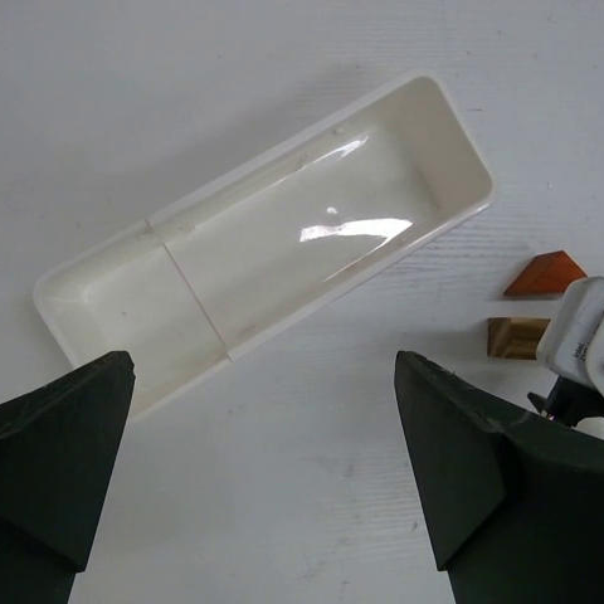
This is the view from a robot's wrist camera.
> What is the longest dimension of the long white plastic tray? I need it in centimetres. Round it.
28 centimetres.
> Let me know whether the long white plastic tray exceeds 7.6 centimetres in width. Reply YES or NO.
YES.
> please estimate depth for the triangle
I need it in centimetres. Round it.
35 centimetres.
